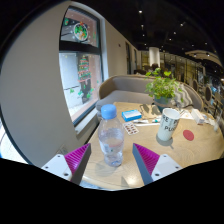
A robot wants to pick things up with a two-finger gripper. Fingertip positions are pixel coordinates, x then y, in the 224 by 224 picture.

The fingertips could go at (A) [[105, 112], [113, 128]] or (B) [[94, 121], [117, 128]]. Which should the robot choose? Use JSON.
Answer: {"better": "A", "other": "slips"}

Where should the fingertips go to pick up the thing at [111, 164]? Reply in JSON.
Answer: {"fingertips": [[96, 124], [123, 117]]}

